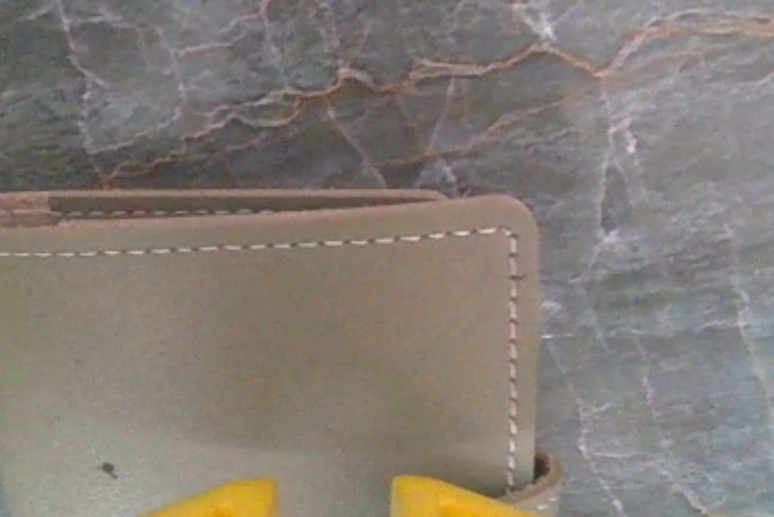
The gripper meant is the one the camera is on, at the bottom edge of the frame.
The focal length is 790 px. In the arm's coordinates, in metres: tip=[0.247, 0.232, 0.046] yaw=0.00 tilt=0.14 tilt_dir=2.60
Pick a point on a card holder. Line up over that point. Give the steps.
Card holder: pixel (244, 334)
Where the gripper would land: (345, 446)
Gap right in the picture ≈ -0.013 m
Gap up in the picture ≈ 0.016 m
Picture right, in the arm's axes = (cos(yaw), sin(yaw)) = (cos(0.00), sin(0.00)) = (1.000, 0.000)
Picture up, in the arm's axes = (-sin(yaw), cos(yaw)) = (0.000, 1.000)
Move = gap right · picture right + gap up · picture up = -0.013 · (1.000, 0.000) + 0.016 · (0.000, 1.000) = (-0.013, 0.016) m
Target = tip + move = (0.247, 0.232) + (-0.013, 0.016) = (0.234, 0.248) m
Length of the move = √((-0.013)² + 0.016²) = 0.021 m
Lined up already (within 0.02 m)? 0.021 ≥ 0.02, so no
